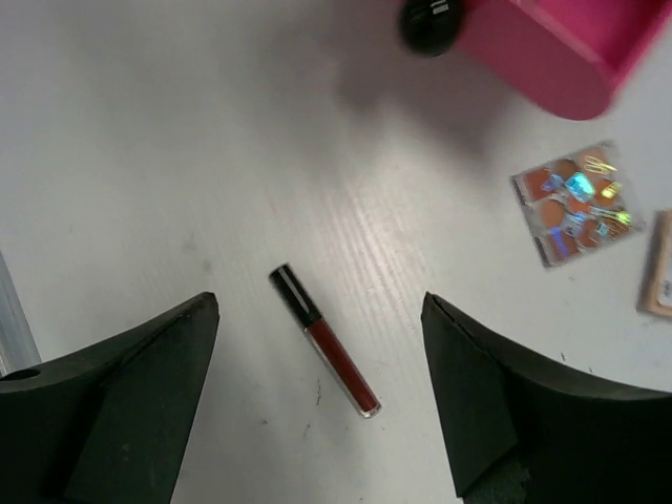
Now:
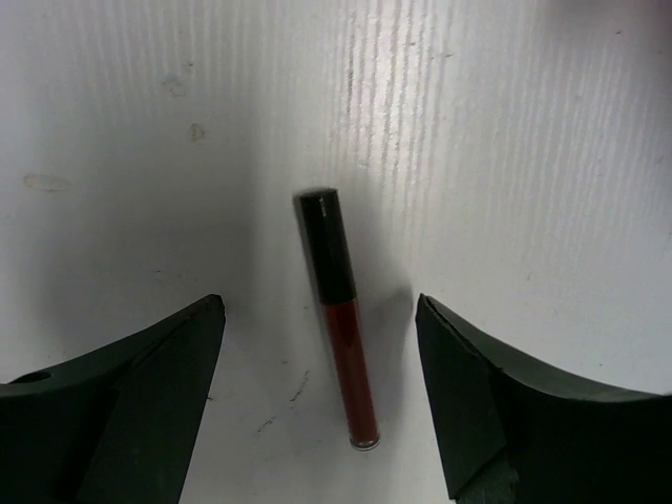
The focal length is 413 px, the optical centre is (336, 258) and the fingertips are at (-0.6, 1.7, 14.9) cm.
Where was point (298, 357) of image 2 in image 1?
[309, 373]
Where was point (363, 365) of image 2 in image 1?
[345, 352]
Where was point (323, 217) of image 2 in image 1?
[284, 278]
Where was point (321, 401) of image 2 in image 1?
[335, 398]
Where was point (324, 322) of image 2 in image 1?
[315, 344]
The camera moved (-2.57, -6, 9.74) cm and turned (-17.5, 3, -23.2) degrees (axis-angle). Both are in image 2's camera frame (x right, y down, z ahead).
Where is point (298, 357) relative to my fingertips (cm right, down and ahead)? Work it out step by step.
Same point in image 1: (309, 373)
Lens distortion: small
With the camera's turn undone = (309, 373) rotated by (17.5, -3, 23.2) degrees = (272, 224)
Shift in y = 224 - 357 = -133 px
Pixels from centre = 224 - 258 = -34 px
Depth = (focal length × move down - pixels from centre × move ahead) / shift = (413 × (-6) - (-34) × 9.74) / (-133) = (-2478 - (-331.16)) / (-133) = -2146.84 / (-133) = 16.1 cm
Right of the camera = (x - centre x) × depth / focal length = (298 - 336) × 16.1 / 413 = -1.5 cm
Down from the camera = (y - centre y) × depth / focal length = (357 - 258) × 16.1 / 413 = 3.9 cm
Offset = (right, down, depth) - fingertips = (-1.5, 3.9, 16.1) - (-0.6, 1.7, 14.9) = (-0.9, 2.2, 1.2) cm
If I closed now, would that point be between the fingertips? no
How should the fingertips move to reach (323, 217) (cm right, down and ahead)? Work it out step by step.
Same point in image 1: (284, 278)
Lens distortion: small
With the camera's turn undone = (284, 278) rotated by (17.5, -3, 23.2) degrees = (282, 124)
Shift in y = 124 - 217 = -93 px
Pixels from centre = 124 - 258 = -134 px
Depth = (focal length × move down - pixels from centre × move ahead) / shift = (413 × (-6) - (-134) × 9.74) / (-93) = (-2478 - (-1305.16)) / (-93) = -1172.84 / (-93) = 12.6 cm
Right of the camera = (x - centre x) × depth / focal length = (323 - 336) × 12.6 / 413 = -0.4 cm
Down from the camera = (y - centre y) × depth / focal length = (217 - 258) × 12.6 / 413 = -1.3 cm
Offset = (right, down, depth) - fingertips = (-0.4, -1.3, 12.6) - (-0.6, 1.7, 14.9) = (0.2, -3.0, -2.3) cm
If I closed now, would that point be between the fingertips? no
